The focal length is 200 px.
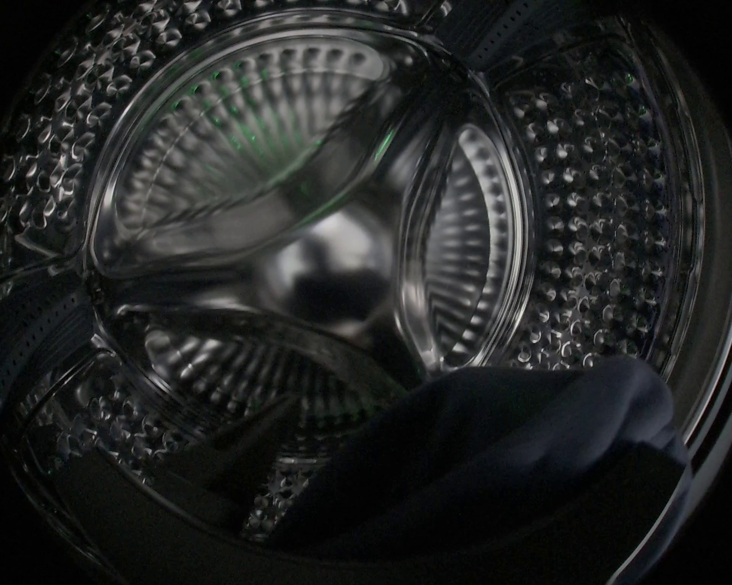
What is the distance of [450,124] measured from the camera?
0.468 ft

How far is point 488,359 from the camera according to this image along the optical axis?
0.238 meters

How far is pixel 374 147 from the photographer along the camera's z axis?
0.124 m

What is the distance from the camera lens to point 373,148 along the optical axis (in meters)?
0.124

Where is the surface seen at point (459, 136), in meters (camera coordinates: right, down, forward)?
(0.095, -0.157, 0.155)

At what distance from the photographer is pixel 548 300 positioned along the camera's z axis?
0.629 ft

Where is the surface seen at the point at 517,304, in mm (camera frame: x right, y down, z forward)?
(204, 16, 226)

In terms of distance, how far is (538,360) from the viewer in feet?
0.614

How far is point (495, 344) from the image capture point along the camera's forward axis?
0.782 ft

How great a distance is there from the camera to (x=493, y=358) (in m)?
0.235
